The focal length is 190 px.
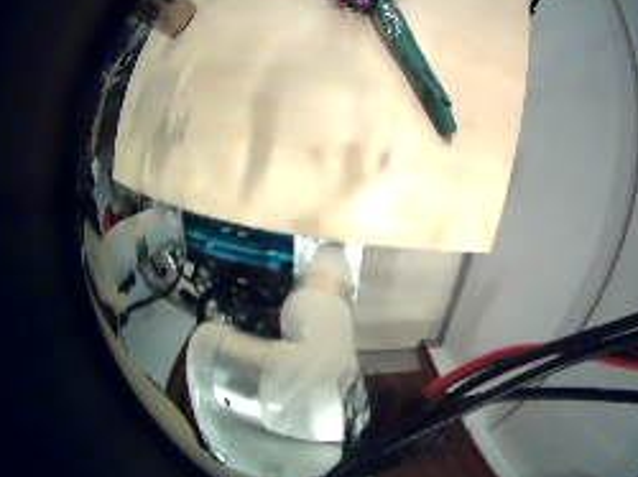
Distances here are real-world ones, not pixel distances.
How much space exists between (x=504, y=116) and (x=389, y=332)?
5.220ft

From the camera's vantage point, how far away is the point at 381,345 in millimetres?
1494

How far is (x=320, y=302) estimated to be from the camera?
26.0 centimetres

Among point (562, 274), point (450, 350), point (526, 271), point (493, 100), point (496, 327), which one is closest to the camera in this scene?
point (493, 100)

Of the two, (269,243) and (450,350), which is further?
(450,350)

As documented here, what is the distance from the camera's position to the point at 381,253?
116.1cm

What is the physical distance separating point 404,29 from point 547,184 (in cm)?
75.0

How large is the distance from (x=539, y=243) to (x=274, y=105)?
949mm

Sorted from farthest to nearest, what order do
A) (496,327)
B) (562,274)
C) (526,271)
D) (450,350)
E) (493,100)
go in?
1. (450,350)
2. (496,327)
3. (526,271)
4. (562,274)
5. (493,100)

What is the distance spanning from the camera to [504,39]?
126 millimetres

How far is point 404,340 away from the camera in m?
1.44

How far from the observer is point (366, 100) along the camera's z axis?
0.27 meters

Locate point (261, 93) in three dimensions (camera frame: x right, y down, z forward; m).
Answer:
(-0.133, -0.244, 0.312)

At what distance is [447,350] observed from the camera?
1147 millimetres

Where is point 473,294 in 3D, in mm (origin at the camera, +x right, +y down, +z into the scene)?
(848, 391, 881)

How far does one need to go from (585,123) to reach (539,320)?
786 millimetres

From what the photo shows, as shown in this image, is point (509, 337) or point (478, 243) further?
point (509, 337)

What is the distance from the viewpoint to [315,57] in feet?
0.87

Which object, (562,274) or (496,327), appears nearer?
(562,274)

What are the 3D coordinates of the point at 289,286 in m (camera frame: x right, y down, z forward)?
(-0.073, 0.112, 0.487)

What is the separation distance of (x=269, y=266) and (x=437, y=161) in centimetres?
42.8

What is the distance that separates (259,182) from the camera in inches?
14.53

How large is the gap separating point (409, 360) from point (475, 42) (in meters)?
1.88
